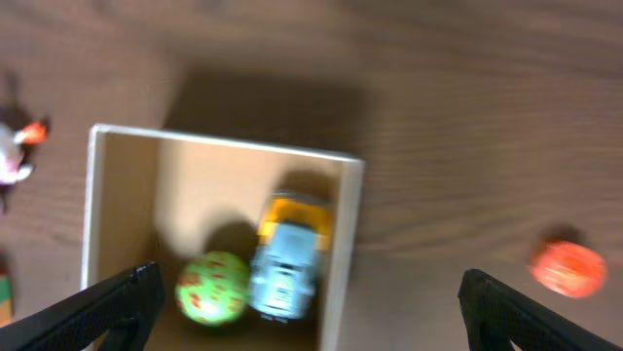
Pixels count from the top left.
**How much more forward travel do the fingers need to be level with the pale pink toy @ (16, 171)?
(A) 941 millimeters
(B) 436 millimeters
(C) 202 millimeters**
(C) 202 millimeters

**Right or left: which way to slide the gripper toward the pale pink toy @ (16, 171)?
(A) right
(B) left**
(B) left

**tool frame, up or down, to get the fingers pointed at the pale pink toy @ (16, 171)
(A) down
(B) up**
(A) down

